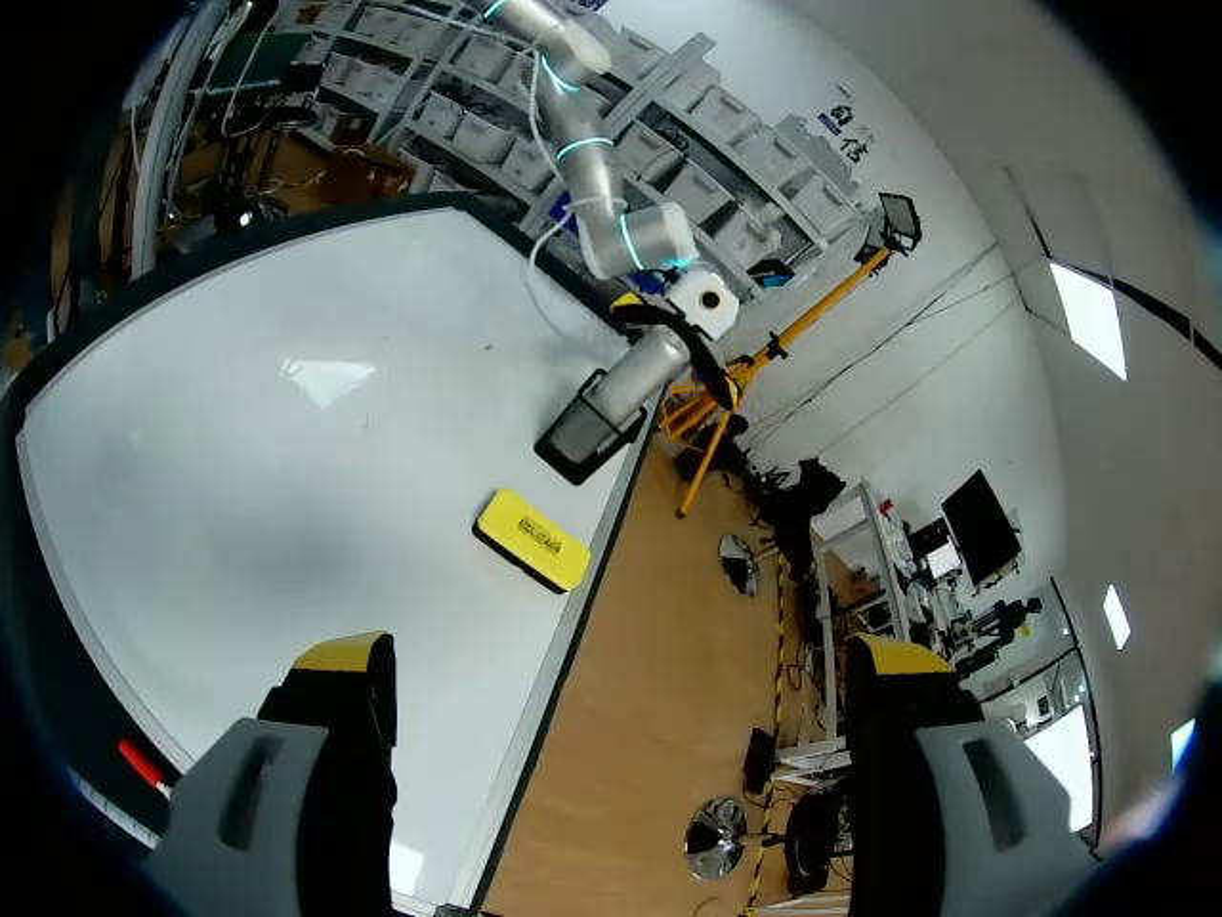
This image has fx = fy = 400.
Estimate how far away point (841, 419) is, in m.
2.522
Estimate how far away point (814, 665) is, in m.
2.041
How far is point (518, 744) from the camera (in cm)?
25.8
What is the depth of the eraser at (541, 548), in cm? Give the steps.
Actual span ≈ 11.4 cm
Opposite edges: (483, 505), (583, 578)
Span in the image = √((583 - 483)² + (578 - 505)²) = 124 px
Distance = focal length × actual span / span in the image = 400 × 11.4 / 124 = 36.8 cm
